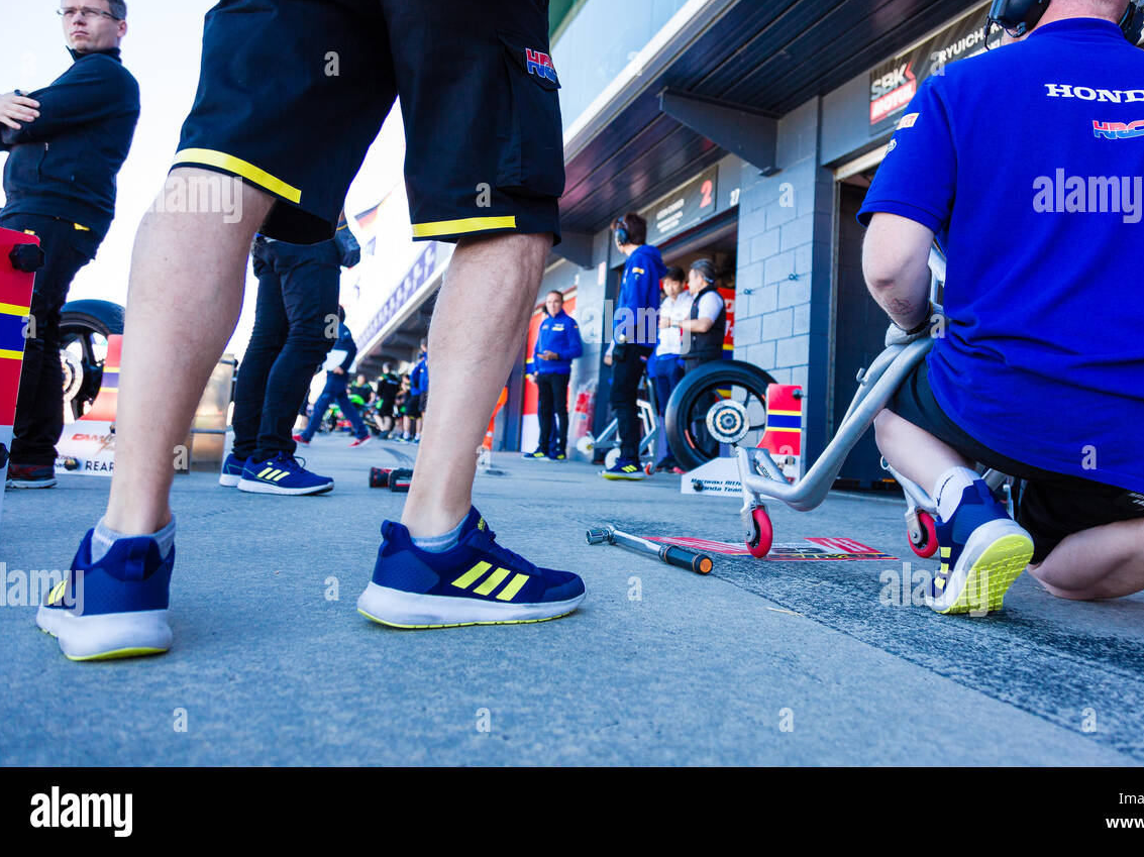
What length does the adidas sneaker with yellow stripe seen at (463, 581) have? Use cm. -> roughly 27.0 cm
